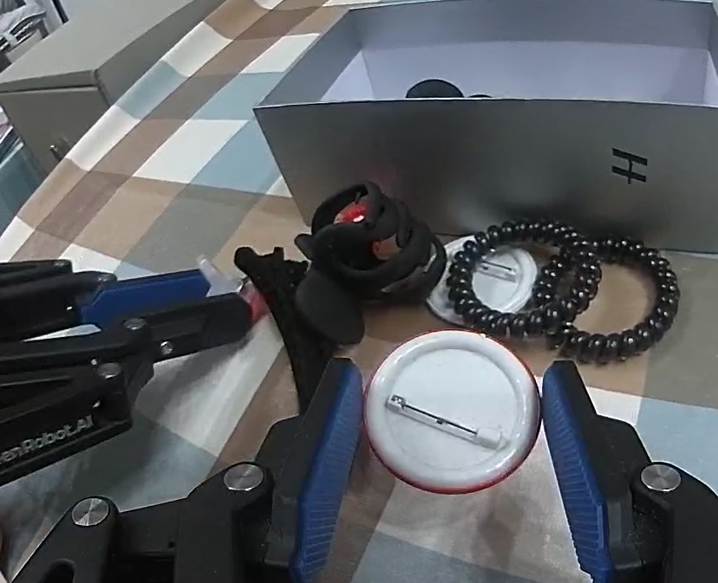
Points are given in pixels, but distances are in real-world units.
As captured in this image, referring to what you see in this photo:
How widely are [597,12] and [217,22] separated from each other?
0.382m

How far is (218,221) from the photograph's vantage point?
269mm

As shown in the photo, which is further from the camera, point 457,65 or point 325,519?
point 457,65

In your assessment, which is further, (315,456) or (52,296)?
(52,296)

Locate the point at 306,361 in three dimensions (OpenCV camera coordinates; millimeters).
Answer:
(-18, 24, 182)

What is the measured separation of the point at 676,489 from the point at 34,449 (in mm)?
142

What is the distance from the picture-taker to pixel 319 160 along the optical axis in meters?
0.214

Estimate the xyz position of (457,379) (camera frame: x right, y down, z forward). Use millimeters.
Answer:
(23, 22, 127)

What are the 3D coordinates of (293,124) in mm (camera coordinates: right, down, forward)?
(-27, -65, 204)

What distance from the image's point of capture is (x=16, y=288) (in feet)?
0.569

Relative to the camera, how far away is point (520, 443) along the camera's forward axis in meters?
0.115

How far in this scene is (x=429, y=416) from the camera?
0.123 metres

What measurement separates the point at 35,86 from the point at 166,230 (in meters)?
0.401

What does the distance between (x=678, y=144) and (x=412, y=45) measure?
0.516 ft

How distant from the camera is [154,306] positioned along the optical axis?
18.0 centimetres

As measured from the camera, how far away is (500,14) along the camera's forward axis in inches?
8.59

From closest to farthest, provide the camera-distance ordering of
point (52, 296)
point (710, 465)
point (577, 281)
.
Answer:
point (710, 465) → point (577, 281) → point (52, 296)

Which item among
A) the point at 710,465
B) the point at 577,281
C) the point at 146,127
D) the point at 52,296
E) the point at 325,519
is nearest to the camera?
the point at 325,519

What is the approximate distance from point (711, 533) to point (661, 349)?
111 millimetres

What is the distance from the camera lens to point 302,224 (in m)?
0.247

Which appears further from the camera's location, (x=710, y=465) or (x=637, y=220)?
(x=637, y=220)

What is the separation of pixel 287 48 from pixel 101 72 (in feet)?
0.562

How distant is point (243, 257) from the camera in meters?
0.204
